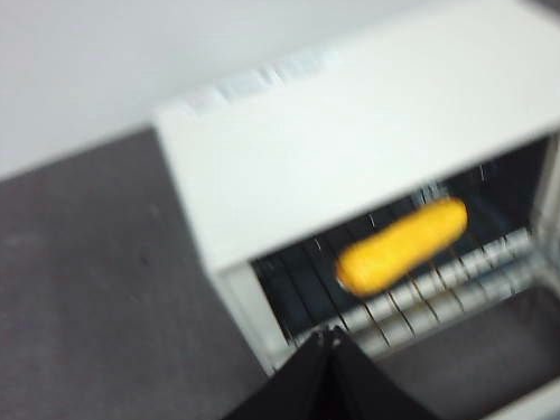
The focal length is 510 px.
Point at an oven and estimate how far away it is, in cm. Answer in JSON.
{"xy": [410, 104], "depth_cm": 39.2}
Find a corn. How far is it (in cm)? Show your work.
Location: (401, 246)
Opposite edges: (340, 283), (466, 211)
Apparent size = √((466 − 340)² + (283 − 211)²) = 145 px
Physical size ≈ 12.8 cm
Depth = focal length × physical size ÷ apparent size = 510 × 12.8 ÷ 145 = 45.0 cm
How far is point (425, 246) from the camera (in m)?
0.43
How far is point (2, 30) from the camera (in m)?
0.61
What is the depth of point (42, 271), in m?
0.62
